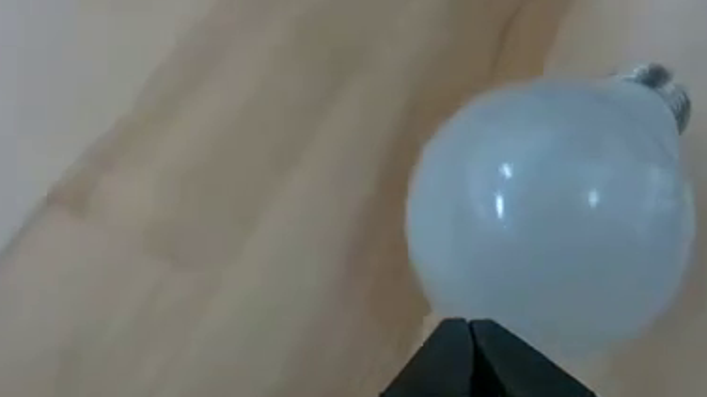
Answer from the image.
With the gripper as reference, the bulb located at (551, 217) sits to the right.
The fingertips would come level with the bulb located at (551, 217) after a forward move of 0.5 in.
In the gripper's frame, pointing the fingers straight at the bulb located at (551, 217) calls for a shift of 0.6 in right and 0.8 in up.
